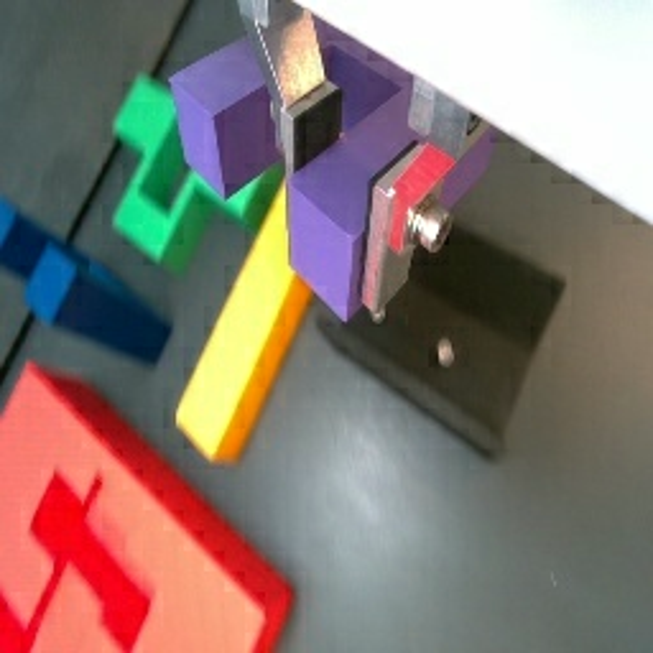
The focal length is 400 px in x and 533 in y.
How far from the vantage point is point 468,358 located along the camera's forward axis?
0.857 ft

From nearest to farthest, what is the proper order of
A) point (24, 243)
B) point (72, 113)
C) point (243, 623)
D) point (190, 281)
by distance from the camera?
point (243, 623) < point (24, 243) < point (190, 281) < point (72, 113)

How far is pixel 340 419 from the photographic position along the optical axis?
282mm

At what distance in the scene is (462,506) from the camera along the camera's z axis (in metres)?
0.250

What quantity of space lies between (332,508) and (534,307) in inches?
6.32

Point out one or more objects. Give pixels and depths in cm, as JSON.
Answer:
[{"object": "low black stepped fixture", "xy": [485, 345], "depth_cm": 26.0}, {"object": "small purple U-shaped plastic block", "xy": [320, 192], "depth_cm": 13.5}]

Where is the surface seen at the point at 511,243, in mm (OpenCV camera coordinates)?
(133, -44, 274)

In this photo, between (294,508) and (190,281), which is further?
(190,281)

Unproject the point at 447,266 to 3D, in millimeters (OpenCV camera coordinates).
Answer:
(84, -31, 261)

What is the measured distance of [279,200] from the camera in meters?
0.288

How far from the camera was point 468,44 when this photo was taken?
0.070 metres

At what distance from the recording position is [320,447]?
282 millimetres

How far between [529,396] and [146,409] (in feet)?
0.935

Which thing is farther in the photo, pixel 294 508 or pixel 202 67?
pixel 294 508

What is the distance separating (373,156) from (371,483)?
0.176m

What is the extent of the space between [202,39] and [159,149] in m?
0.116

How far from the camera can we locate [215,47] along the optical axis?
0.388m

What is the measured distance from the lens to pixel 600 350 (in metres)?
0.247
